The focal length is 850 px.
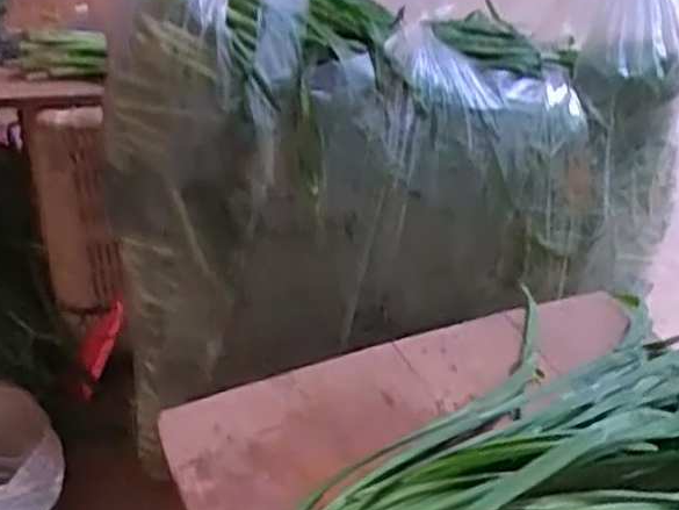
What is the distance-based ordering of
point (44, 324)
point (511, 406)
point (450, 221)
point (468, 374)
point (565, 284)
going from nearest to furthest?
1. point (511, 406)
2. point (468, 374)
3. point (450, 221)
4. point (565, 284)
5. point (44, 324)

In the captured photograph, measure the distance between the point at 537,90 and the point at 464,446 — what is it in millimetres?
411

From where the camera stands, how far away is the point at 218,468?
60.2 cm

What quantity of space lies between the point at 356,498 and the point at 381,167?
363 millimetres

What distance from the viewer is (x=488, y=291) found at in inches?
33.91

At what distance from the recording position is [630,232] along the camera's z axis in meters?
0.887

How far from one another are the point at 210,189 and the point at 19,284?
0.509 metres

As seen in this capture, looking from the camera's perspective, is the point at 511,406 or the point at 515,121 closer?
the point at 511,406

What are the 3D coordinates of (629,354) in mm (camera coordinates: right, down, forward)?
(232, 80, 670)

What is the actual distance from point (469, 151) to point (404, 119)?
0.256 ft

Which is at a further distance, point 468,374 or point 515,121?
point 515,121

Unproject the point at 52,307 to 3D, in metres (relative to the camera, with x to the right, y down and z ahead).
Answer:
(-0.400, 0.074, 1.211)

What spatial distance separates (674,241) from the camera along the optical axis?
1.514m

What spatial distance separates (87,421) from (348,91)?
22.94 inches

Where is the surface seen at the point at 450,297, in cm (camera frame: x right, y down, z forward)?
(11.3, 4.3, 85.6)

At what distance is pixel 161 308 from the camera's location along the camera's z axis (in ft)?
2.939

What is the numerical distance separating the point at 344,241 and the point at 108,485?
0.483m

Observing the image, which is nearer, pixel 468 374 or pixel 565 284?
pixel 468 374

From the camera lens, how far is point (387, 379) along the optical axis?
681mm

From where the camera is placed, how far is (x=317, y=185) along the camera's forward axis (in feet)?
2.656

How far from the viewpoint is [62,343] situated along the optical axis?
1223 mm

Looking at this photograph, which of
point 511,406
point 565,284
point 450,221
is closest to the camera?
point 511,406

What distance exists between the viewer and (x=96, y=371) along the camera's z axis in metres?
1.228
